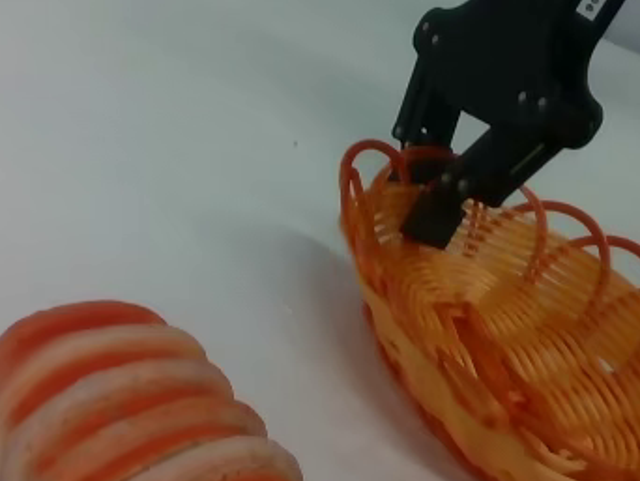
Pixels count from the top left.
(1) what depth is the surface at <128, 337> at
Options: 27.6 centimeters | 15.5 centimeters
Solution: 27.6 centimeters
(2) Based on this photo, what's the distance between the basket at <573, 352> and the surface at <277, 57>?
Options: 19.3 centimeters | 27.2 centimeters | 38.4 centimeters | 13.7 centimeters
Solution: 27.2 centimeters
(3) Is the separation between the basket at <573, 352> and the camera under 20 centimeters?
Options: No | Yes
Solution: No
